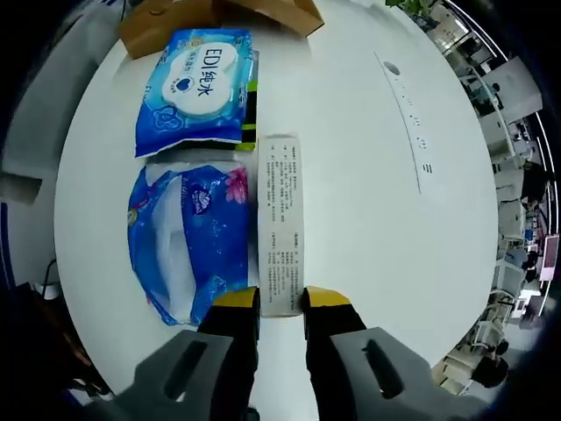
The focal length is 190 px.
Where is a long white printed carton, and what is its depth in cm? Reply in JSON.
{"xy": [280, 219], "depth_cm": 11.0}
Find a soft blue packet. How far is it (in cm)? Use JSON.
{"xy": [180, 237], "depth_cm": 10.4}
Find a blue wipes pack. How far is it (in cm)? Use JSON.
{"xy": [195, 83], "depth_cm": 13.3}
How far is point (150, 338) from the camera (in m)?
0.13
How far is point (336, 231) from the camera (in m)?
0.18
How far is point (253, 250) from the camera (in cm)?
16.6
